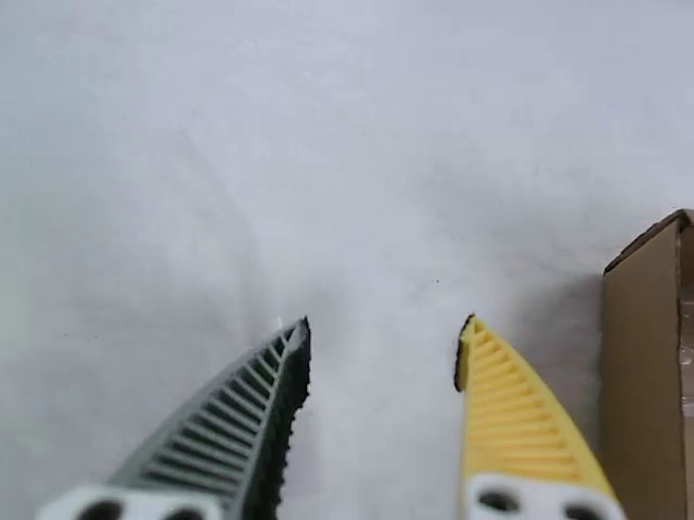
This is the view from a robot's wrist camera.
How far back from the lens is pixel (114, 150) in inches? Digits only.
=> 9.0
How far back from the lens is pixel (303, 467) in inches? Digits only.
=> 6.8
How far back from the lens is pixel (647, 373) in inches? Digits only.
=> 5.9
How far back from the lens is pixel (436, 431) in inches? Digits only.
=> 6.9
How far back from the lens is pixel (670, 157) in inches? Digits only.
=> 8.7
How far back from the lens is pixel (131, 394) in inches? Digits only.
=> 7.1
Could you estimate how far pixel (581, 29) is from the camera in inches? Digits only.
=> 9.8
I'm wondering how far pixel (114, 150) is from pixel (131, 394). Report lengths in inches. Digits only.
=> 4.6
